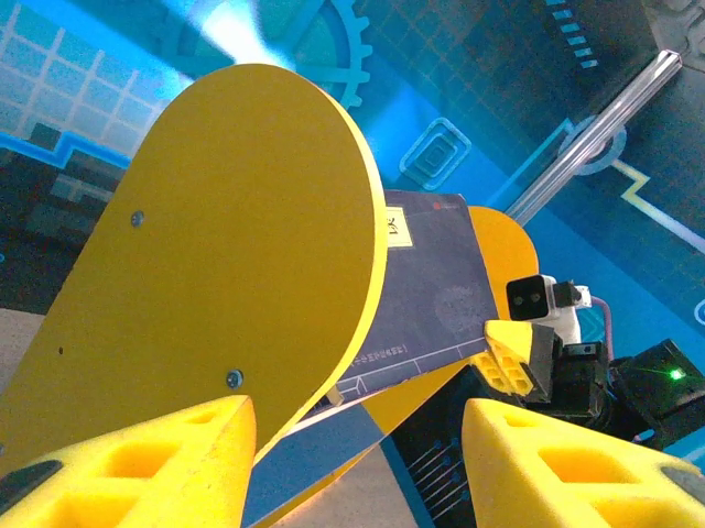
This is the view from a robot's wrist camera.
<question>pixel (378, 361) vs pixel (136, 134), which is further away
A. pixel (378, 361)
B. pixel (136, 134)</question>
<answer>B.</answer>
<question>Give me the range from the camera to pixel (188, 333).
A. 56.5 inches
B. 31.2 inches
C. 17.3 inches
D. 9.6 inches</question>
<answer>D.</answer>
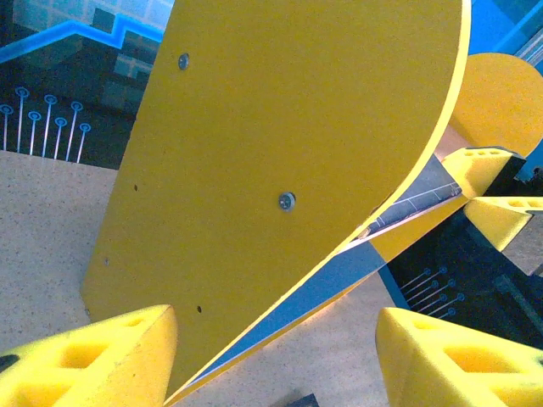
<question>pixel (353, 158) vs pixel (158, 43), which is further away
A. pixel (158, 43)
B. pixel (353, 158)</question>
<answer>A.</answer>
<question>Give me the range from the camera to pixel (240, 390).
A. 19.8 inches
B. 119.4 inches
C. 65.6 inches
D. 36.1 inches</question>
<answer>A.</answer>
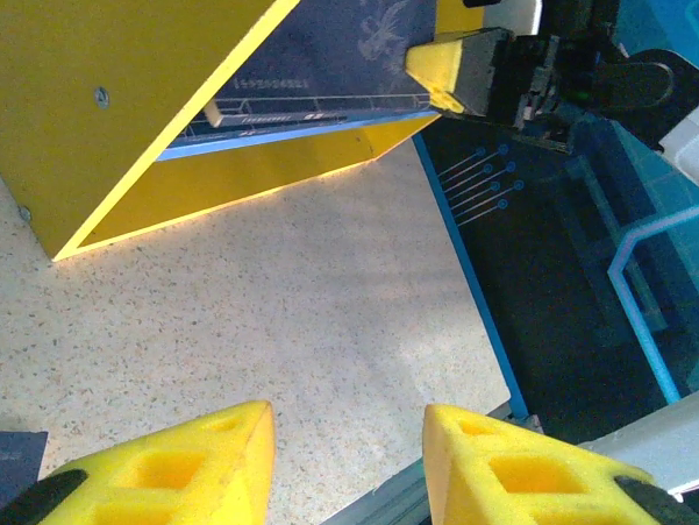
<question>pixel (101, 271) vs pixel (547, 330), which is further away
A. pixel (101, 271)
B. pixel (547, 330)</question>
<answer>B.</answer>
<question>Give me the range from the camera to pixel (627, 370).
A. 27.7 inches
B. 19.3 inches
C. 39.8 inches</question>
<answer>A.</answer>
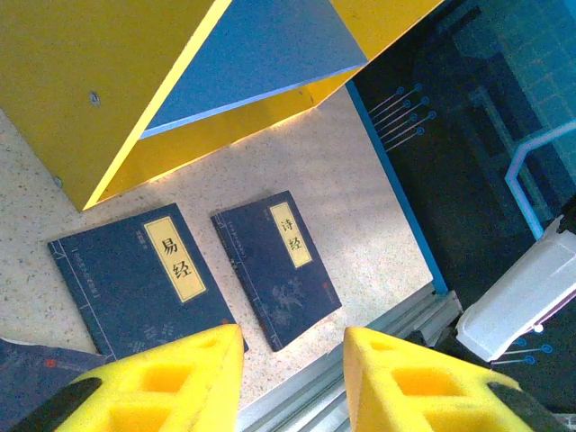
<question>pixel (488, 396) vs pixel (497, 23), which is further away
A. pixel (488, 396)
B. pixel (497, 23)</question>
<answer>B.</answer>
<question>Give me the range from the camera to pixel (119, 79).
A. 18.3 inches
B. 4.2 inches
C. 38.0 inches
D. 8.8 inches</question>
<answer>D.</answer>
